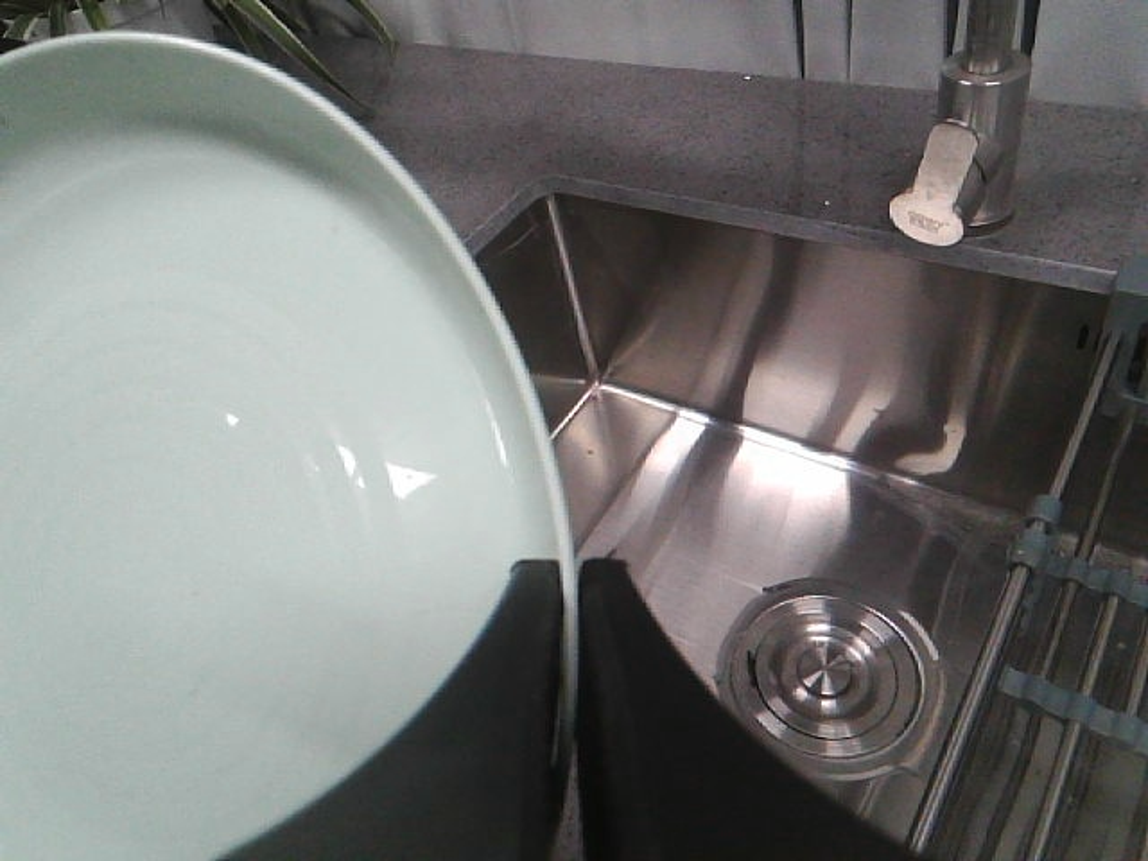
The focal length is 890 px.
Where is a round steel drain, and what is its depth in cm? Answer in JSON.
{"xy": [822, 673], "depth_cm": 56.5}
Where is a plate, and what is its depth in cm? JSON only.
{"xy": [280, 479], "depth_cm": 15.1}
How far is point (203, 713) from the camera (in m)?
0.149
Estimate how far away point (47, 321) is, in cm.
16.6
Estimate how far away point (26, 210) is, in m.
0.166
